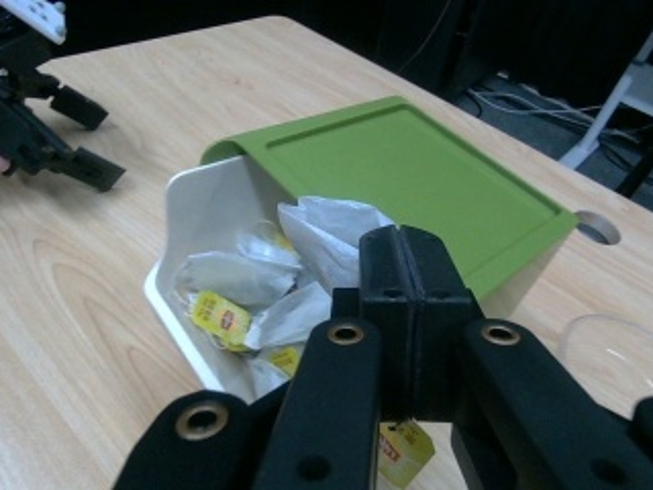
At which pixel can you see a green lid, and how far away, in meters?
[400,174], 0.229 meters

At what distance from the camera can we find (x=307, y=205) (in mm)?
157

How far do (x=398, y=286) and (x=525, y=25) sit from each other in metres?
2.304

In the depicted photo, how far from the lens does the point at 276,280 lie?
259 mm

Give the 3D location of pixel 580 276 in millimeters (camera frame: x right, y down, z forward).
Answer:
(224, 28, 377)

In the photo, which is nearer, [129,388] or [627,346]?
[627,346]

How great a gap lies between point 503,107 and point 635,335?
195.0 centimetres

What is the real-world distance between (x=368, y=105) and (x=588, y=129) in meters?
1.785

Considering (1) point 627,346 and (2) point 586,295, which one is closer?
(1) point 627,346

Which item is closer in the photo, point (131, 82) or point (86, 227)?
point (86, 227)

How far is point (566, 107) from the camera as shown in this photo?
1.959m

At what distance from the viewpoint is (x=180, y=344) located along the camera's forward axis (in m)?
0.215

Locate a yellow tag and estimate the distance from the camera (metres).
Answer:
(221, 313), 0.256 metres

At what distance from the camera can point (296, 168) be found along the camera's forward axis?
0.218 metres

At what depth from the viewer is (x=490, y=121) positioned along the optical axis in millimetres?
1829

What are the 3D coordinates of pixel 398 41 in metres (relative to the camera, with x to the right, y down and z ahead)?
(0.267, -0.744, 1.606)

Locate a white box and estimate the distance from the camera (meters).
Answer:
[188,219], 0.234 meters

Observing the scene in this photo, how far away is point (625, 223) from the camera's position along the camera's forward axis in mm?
443

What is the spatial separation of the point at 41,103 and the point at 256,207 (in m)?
0.325

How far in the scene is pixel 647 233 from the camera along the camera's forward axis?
43.5 centimetres
